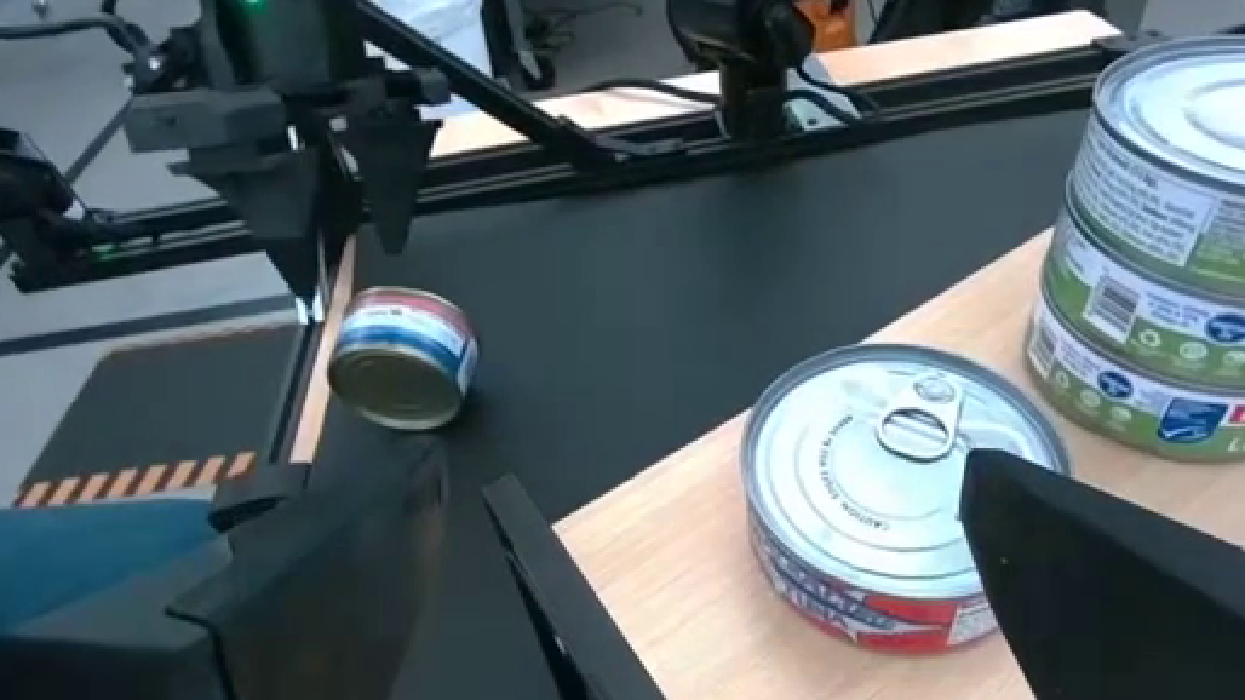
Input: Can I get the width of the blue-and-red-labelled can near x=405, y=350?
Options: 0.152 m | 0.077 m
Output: 0.077 m
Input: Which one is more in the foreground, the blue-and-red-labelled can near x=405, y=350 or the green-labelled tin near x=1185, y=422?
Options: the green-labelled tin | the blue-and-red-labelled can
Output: the green-labelled tin
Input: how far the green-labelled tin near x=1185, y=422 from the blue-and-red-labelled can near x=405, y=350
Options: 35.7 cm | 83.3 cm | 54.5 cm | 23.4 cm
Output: 35.7 cm
